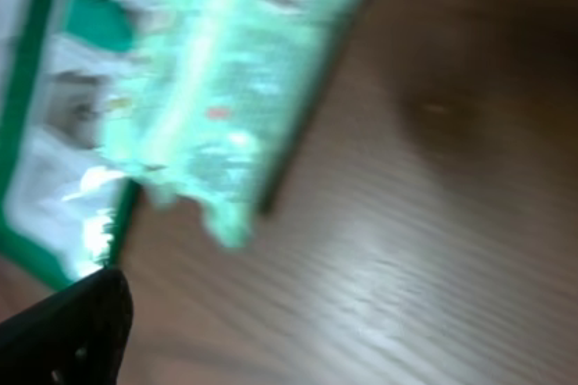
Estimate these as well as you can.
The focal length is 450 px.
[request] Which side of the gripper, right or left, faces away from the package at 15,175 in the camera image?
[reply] right
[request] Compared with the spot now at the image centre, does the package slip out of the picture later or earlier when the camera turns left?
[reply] later
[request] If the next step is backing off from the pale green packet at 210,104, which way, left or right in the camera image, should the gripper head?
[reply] right
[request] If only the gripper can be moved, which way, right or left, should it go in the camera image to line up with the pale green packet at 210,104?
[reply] left
